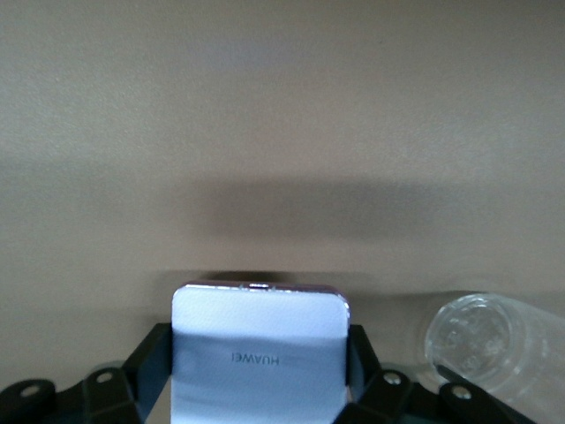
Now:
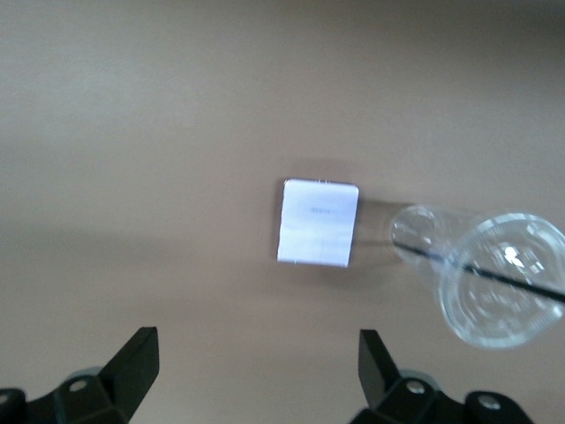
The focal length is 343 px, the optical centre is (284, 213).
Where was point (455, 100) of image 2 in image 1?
[530, 92]
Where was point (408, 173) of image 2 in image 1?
[453, 237]
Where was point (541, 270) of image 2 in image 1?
out of view
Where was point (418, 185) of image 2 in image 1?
[472, 257]
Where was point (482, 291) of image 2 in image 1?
out of view
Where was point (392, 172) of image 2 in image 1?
[424, 239]
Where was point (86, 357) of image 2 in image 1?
out of view
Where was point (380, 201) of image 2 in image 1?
[406, 294]
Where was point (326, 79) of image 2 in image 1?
[278, 68]
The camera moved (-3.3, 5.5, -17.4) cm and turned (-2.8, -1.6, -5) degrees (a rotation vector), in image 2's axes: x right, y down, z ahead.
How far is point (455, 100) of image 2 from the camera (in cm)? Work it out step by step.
Match in image 1: (530, 92)
Lens distortion: small
Corrected for the turn = (530, 92) rotated by (2.8, 1.6, 5) degrees = (560, 93)
Disparity in x = 560 − 455 = 105 px
Pixels from centre = 560 − 284 = 276 px
Depth = (focal length × move right − pixels from centre × move ahead) / disparity = (343 × (-3.3) − 276 × (-17.4)) / 105 = (-1131.9 − (-4802.4)) / 105 = 3670.5 / 105 = 35.0 cm
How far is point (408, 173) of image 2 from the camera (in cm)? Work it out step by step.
Match in image 1: (453, 237)
Lens distortion: small
Corrected for the turn = (453, 237) rotated by (2.8, 1.6, 5) degrees = (462, 236)
Disparity in y = 236 − 173 = 63 px
Pixels from centre = 236 − 213 = 23 px
Depth = (focal length × move down − pixels from centre × move ahead) / disparity = (343 × 5.5 − 23 × (-17.4)) / 63 = (1886.5 − (-400.2)) / 63 = 2286.7 / 63 = 36.3 cm
